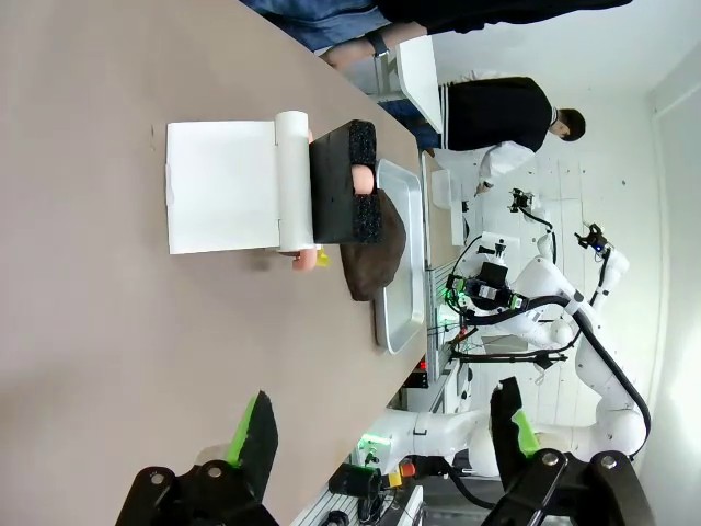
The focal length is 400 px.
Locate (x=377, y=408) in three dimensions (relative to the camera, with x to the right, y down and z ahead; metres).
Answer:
(0.049, 0.255, 0.698)

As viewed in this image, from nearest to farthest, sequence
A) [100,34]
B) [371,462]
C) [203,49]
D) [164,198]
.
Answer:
[100,34]
[164,198]
[203,49]
[371,462]

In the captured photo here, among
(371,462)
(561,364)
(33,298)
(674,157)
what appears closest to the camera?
(33,298)

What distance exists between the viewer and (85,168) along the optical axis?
20.9 centimetres

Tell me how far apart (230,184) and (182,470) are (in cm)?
23.2

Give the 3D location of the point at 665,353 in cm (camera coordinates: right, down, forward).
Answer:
(287.7, 77.1, 276.9)

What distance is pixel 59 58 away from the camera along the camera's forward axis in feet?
0.58

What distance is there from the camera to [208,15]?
0.30 metres

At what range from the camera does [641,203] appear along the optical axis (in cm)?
285.2

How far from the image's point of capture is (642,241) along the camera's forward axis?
2.90 meters

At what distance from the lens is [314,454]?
478 millimetres

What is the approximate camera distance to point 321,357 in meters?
0.51

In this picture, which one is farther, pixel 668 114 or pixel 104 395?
pixel 668 114

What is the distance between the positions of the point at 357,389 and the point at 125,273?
1.475 ft

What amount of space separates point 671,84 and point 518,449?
348.9 cm

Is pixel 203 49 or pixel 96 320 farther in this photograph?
pixel 203 49

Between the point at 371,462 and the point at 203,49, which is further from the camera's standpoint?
the point at 371,462

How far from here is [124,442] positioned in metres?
0.23

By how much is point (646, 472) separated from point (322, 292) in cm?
424.9

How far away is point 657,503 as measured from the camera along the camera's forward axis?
2353 mm

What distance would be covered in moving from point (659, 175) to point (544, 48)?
1.57 metres

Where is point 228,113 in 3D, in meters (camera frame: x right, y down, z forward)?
(-0.114, -0.146, 0.342)

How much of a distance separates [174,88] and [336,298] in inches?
14.09
